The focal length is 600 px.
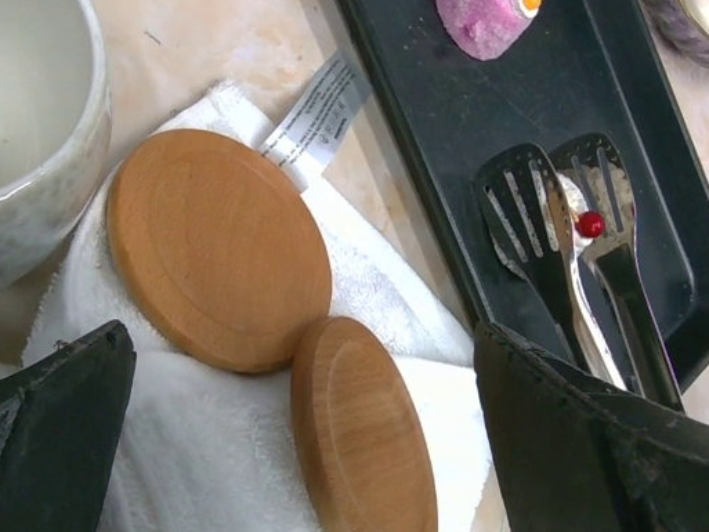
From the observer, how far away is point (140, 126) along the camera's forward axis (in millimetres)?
214

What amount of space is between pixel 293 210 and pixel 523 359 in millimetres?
131

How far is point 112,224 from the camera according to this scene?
0.551 ft

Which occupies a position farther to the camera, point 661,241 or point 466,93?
point 661,241

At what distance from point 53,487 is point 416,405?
0.569ft

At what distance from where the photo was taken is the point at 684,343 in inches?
15.38

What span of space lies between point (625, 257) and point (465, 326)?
0.079m

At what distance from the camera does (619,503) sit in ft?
0.280

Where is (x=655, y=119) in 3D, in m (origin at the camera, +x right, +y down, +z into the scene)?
(0.199, -0.098, 0.412)

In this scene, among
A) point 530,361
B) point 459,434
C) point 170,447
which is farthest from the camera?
point 459,434

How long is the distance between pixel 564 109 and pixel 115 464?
33.6 centimetres

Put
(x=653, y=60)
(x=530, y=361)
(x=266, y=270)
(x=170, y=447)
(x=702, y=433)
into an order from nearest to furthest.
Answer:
(x=702, y=433) → (x=530, y=361) → (x=170, y=447) → (x=266, y=270) → (x=653, y=60)

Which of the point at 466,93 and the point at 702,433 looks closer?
the point at 702,433

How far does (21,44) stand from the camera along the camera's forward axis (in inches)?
5.89

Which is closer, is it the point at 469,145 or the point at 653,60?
the point at 469,145

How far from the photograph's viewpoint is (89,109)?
12.0 centimetres

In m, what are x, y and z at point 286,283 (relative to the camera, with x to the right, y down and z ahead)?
(-0.025, 0.006, 0.212)

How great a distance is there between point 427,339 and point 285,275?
3.30 inches

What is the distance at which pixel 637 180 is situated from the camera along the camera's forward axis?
16.14 inches

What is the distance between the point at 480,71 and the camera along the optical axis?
13.17 inches

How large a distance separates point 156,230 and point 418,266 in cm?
14.0

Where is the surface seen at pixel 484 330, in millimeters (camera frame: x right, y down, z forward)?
(31, 16, 147)

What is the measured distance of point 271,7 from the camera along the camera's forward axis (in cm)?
26.0
